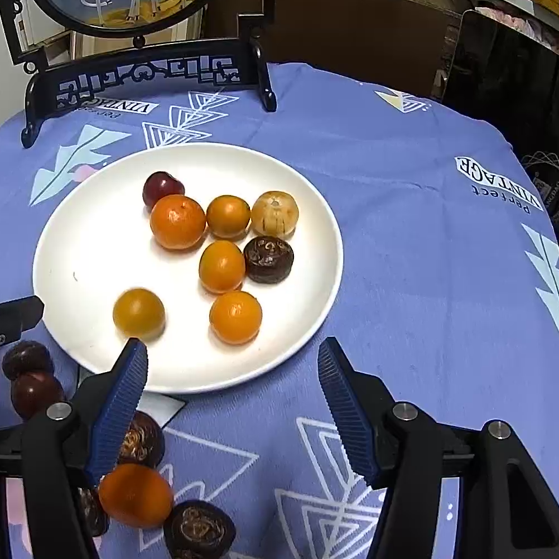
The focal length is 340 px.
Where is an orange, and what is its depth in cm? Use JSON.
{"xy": [177, 220], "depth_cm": 27.1}
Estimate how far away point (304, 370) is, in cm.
23.4
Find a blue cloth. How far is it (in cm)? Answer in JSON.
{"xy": [453, 303], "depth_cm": 26.1}
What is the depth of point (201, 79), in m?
0.494
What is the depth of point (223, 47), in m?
0.455
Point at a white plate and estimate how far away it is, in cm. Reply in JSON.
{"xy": [97, 247], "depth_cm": 29.5}
